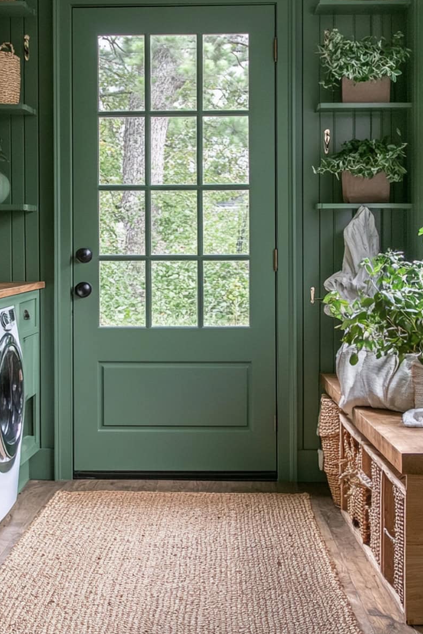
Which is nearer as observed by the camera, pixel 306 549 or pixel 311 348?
pixel 306 549

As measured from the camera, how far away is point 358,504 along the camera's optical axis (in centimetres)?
299

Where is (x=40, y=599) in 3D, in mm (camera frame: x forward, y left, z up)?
(2503, 532, -879)

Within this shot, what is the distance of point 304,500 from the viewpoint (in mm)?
3543

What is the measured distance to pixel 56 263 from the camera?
383 centimetres

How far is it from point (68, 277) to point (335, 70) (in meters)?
1.58

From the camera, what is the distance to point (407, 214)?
12.3 ft

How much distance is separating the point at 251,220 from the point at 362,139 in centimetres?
65

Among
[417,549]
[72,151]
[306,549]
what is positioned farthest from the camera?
[72,151]

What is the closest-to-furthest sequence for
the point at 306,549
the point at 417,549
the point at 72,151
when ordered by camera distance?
the point at 417,549 → the point at 306,549 → the point at 72,151

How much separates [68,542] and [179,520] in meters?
0.48

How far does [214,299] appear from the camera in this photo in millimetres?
3842

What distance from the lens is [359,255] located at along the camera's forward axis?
370 centimetres

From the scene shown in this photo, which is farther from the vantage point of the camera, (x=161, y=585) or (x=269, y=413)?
(x=269, y=413)

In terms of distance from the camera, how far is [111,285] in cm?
384

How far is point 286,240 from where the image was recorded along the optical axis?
3.81m

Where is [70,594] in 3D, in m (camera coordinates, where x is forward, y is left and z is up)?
(2.55, 0.45, -0.88)

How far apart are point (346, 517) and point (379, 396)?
639 millimetres

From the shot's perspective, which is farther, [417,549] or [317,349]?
[317,349]

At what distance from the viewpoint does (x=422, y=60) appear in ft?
11.4

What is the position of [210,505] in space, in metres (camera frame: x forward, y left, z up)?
(3.47, 0.00, -0.81)

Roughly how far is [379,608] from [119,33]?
2.74 meters

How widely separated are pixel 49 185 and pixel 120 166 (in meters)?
0.36
